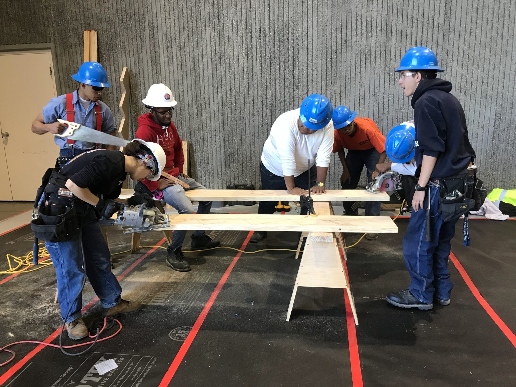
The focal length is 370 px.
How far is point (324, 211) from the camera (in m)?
2.855
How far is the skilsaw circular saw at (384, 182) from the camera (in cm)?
375.0
